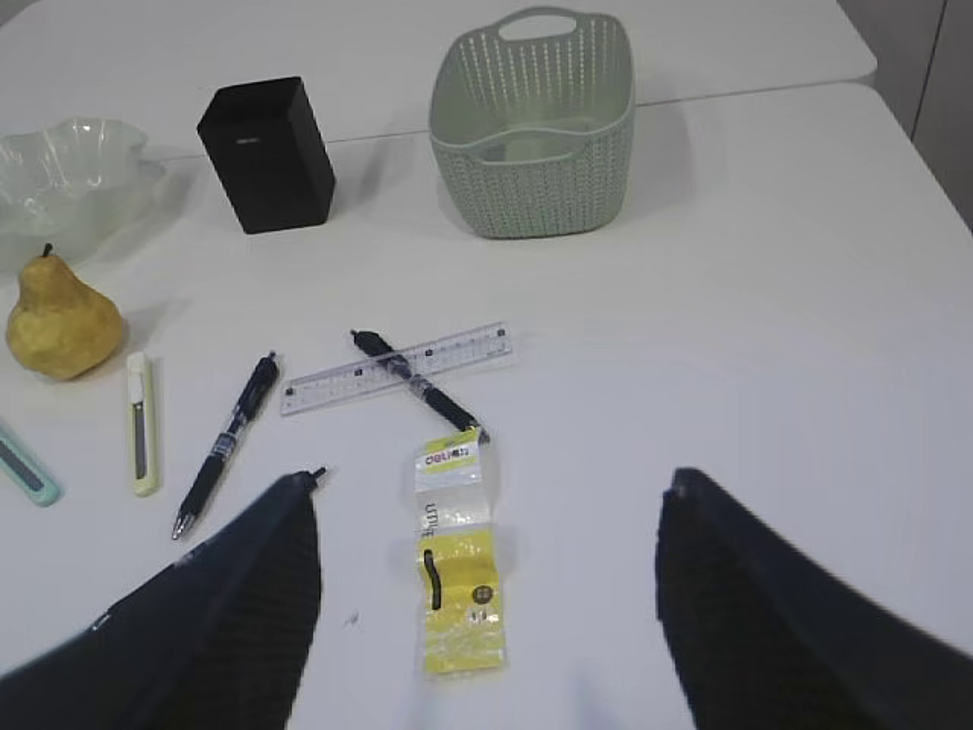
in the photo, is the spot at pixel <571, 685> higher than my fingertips No.
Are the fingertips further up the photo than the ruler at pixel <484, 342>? No.
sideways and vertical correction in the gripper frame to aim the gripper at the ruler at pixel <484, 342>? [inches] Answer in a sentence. The alignment correction needed for the ruler at pixel <484, 342> in the tool frame is 0.3 inches to the right and 5.4 inches down.
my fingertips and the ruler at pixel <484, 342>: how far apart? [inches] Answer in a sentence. The ruler at pixel <484, 342> sits 14.9 inches from the gripper's fingertips.
